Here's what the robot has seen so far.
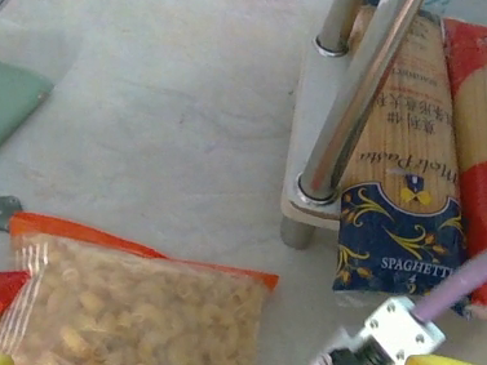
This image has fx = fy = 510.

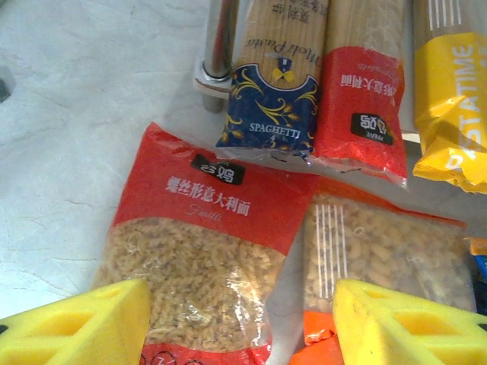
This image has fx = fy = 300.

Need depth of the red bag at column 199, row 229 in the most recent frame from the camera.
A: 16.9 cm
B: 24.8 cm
B

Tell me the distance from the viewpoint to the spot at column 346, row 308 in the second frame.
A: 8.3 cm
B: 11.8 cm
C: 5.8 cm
A

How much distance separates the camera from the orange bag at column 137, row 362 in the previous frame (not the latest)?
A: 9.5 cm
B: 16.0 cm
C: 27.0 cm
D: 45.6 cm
C

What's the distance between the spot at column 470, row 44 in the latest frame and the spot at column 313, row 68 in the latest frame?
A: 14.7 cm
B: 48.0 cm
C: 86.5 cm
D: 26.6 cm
A

